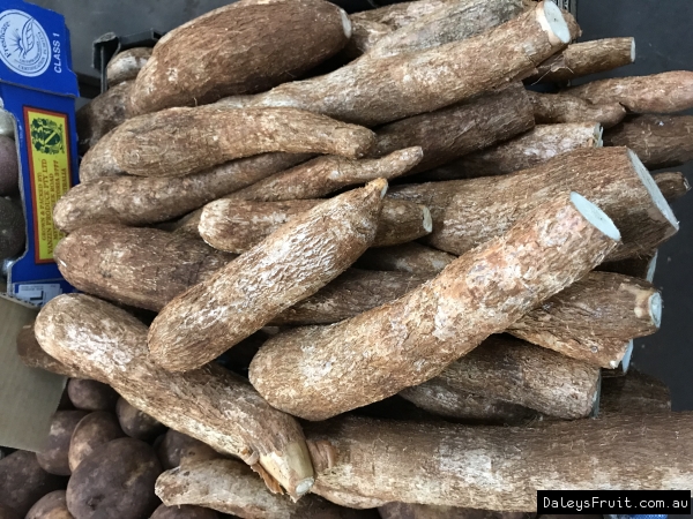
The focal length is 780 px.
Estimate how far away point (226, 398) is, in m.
0.646
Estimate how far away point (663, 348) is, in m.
0.924
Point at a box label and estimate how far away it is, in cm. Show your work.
Location: (46, 174)
Endpoints: (46, 262), (47, 111)
Size in the image = √((47 - 46)² + (262 - 111)²) = 151 px
Actual size ≈ 15.7 cm
Distance = focal length · actual size / size in the image = 780 · 15.7 / 151 = 81.1 cm
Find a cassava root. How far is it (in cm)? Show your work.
Location: (433, 315)
Endpoints: (270, 401), (610, 222)
Size in the image = √((610 - 270)² + (401 - 222)²) = 384 px
Actual size ≈ 26.8 cm
Distance = focal length · actual size / size in the image = 780 · 26.8 / 384 = 54.4 cm
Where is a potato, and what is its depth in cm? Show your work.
Location: (59, 442)
Endpoints: (50, 473), (69, 411)
Size in the image = √((69 - 50)² + (473 - 411)²) = 65 px
Actual size ≈ 6.9 cm
Distance = focal length · actual size / size in the image = 780 · 6.9 / 65 = 82.8 cm
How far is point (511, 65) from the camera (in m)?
0.617
